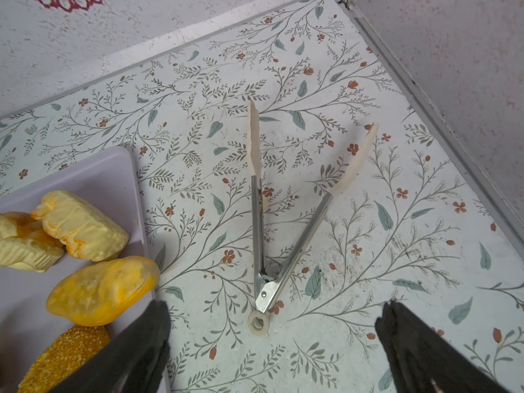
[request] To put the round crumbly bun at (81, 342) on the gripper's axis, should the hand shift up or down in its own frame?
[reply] Down.
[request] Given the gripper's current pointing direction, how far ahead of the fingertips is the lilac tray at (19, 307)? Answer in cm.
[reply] 13.1 centimetres.
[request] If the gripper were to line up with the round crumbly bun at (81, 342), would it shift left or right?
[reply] Left.
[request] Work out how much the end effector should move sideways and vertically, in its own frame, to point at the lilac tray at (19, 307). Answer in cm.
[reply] Left: 32.9 centimetres, down: 16.8 centimetres.
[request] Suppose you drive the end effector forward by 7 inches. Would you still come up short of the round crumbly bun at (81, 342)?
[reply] No.
